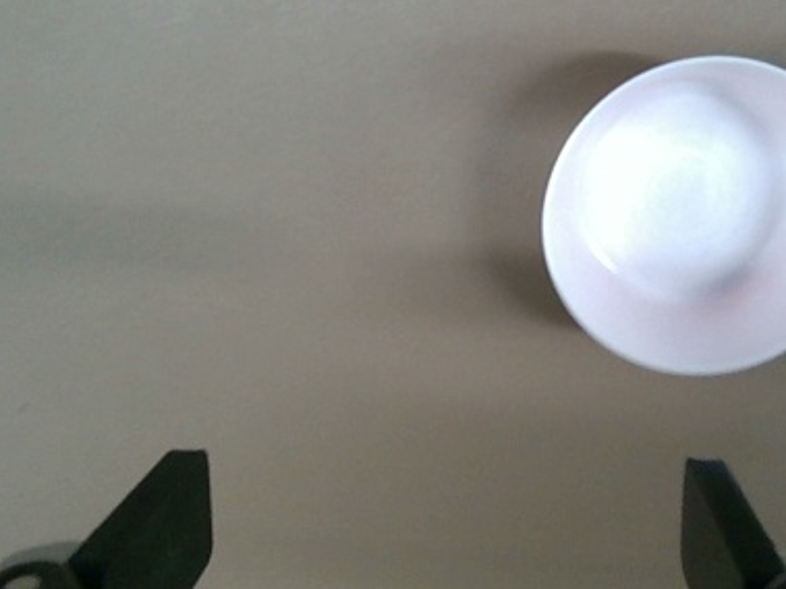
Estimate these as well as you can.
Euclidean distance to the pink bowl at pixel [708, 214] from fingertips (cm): 20.4
